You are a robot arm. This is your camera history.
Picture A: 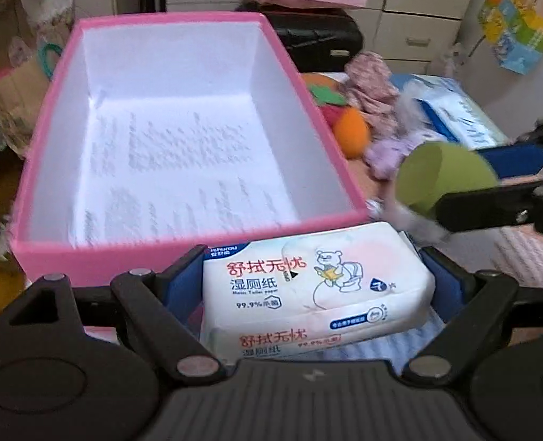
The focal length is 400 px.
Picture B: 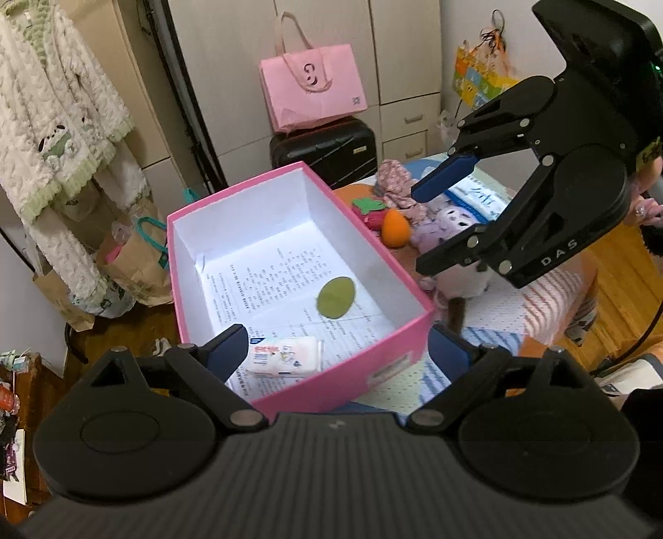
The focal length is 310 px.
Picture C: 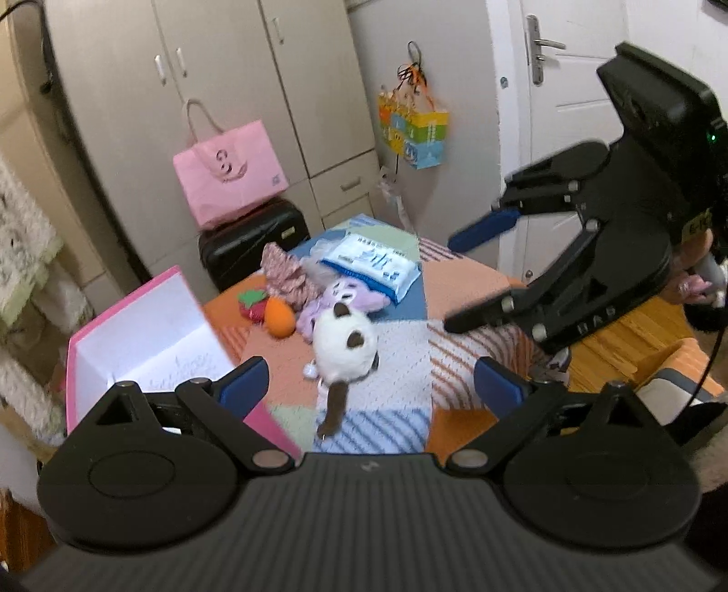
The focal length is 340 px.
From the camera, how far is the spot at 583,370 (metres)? 0.964 m
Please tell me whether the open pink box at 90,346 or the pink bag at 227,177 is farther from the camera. the pink bag
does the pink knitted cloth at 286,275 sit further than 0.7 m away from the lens no
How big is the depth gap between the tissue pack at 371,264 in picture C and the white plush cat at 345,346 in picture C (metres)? 0.124 m
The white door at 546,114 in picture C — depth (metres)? 0.885 m
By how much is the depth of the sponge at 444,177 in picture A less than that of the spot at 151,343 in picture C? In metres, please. 0.259 m
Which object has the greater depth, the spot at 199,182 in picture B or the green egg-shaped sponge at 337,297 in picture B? the spot at 199,182 in picture B
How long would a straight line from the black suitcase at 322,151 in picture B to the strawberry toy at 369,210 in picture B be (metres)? 0.602 m
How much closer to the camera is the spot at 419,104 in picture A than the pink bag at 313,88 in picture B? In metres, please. 0.493 m
